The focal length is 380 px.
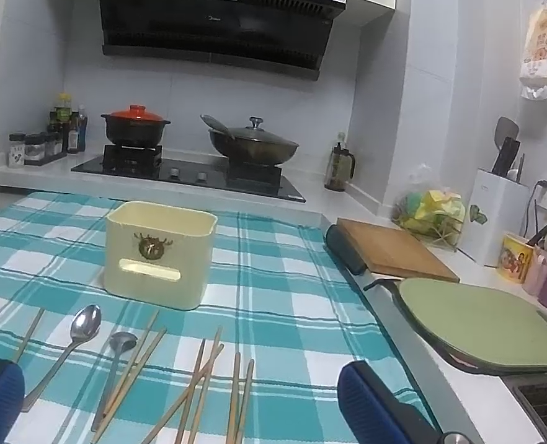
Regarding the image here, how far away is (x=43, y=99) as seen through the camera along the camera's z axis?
1.219 meters

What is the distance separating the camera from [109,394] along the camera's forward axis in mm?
347

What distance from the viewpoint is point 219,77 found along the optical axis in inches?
58.97

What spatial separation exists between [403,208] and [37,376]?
1053 millimetres

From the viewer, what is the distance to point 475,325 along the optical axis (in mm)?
542

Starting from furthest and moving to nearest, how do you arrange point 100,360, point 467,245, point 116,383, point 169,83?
point 169,83 > point 467,245 > point 100,360 > point 116,383

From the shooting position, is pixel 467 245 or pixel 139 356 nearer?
pixel 139 356

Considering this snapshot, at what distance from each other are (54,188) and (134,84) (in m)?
0.682

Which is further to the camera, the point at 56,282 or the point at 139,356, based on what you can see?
the point at 56,282

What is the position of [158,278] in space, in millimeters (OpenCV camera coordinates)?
(-169, 84, 542)

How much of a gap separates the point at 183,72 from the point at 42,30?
0.604 metres

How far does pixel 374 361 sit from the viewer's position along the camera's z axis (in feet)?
1.731

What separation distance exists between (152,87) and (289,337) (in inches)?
50.74

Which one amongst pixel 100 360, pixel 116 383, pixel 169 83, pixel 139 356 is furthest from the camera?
pixel 169 83

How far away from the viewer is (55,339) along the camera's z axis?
0.409m

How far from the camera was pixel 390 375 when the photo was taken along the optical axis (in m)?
0.500

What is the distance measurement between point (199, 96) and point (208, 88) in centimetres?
5.2

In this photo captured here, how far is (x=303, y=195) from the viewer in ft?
4.278

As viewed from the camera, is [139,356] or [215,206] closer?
[139,356]

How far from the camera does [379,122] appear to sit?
1.298m

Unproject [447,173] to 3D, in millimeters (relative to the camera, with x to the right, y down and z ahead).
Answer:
(580, -162, 1157)

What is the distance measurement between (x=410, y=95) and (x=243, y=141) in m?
0.571

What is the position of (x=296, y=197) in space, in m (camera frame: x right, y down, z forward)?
(0.076, -0.079, 1.221)
